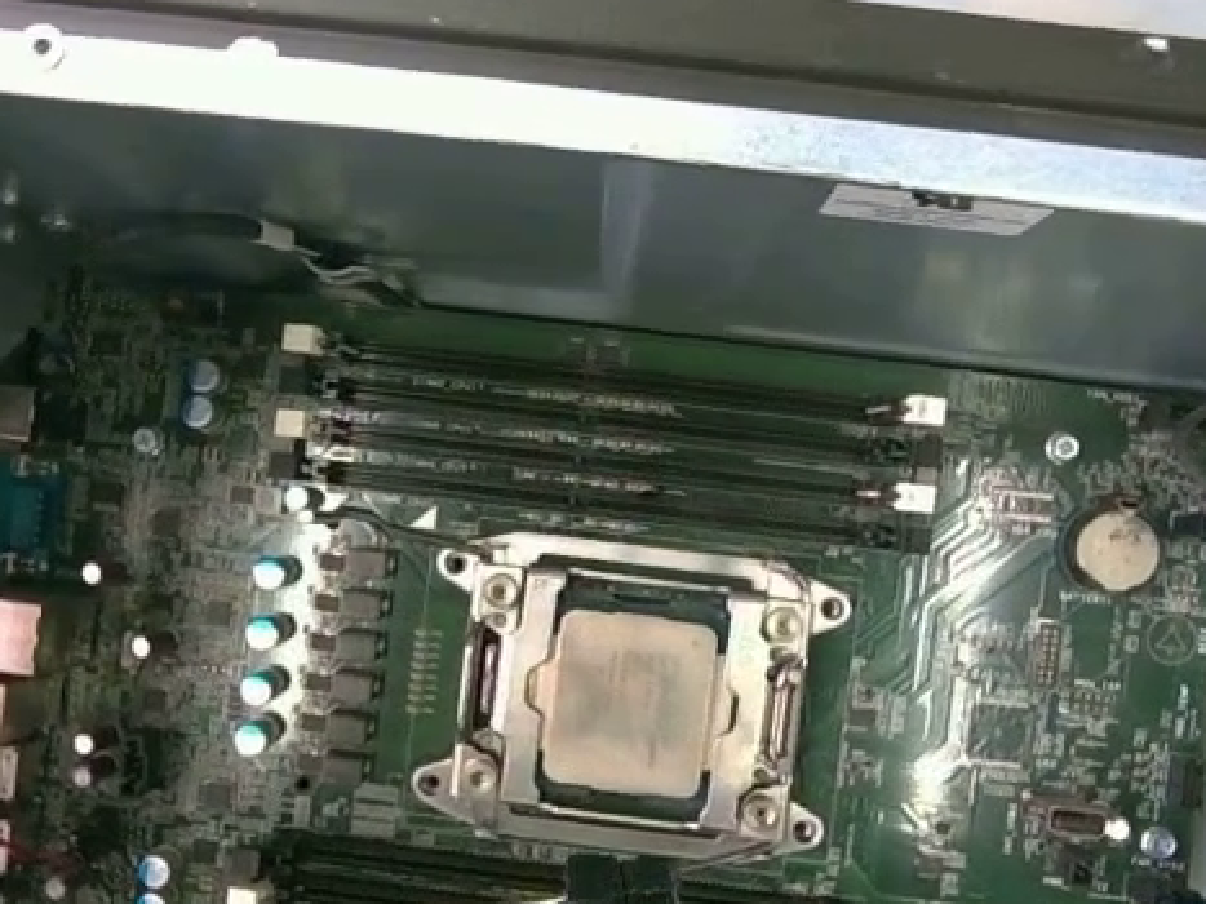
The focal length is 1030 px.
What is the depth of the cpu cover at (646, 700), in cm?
25.1
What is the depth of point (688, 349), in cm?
25.5
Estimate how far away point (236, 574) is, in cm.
25.9
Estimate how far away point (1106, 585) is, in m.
0.247
